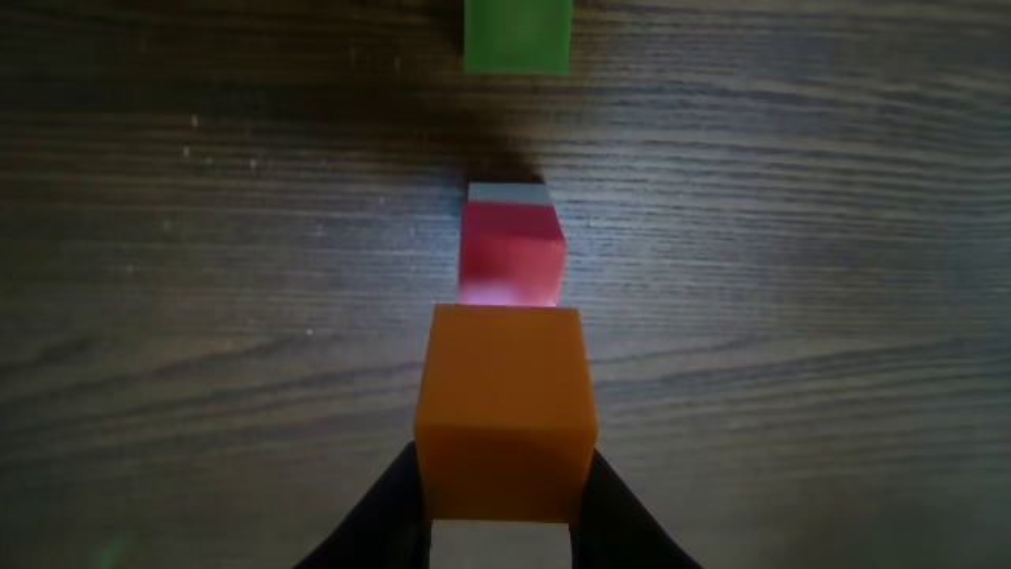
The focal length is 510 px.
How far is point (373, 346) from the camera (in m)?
0.20
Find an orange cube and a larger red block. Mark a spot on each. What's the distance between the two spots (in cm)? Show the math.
Orange cube: pixel (507, 418), depth ≈ 7.4 cm
Larger red block: pixel (511, 239), depth ≈ 12.1 cm
Gap in the image plane ≈ 3.0 cm
Depth gap = 12.1 - 7.4 = 4.7 cm
Straight-line distance = √(gap in the image plane² + depth gap²) = √(3.0² + 4.7²) = 5.6 cm
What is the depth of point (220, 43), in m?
0.15
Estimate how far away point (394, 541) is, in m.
0.07
